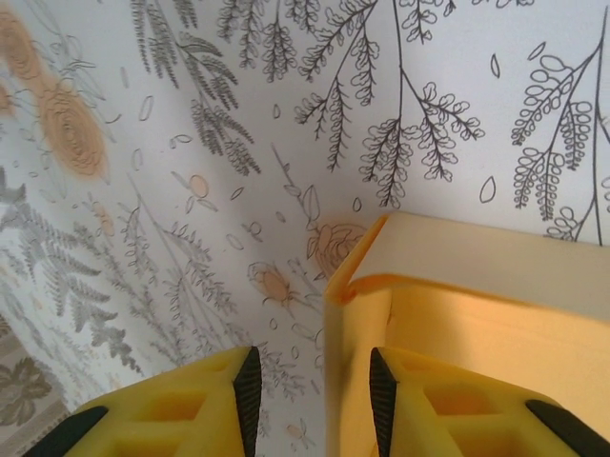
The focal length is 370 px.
Let me know the depth of the spot at pixel (97, 75). Measure in centimetres. -> 14.5 cm
Is the camera closer to the spot at pixel (51, 152) than to the spot at pixel (77, 282)? -> yes
How far apart, point to point, are the spot at pixel (77, 282) and the spot at pixel (115, 312)? Measure in centimetres. -> 3.5 cm
How distant is the spot at pixel (416, 402) from the spot at pixel (97, 75)? Measure in centimetres. -> 15.9 cm
Please report the distance between the lens and the spot at pixel (115, 312). Measure in centimetres. -> 22.9 cm
